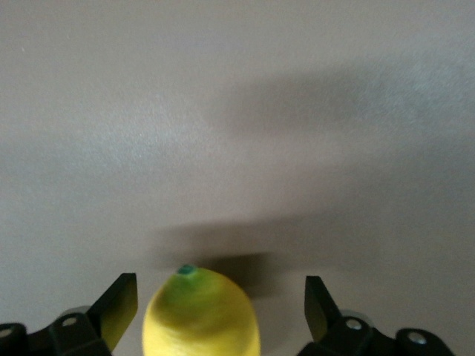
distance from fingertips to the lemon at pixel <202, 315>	4cm.
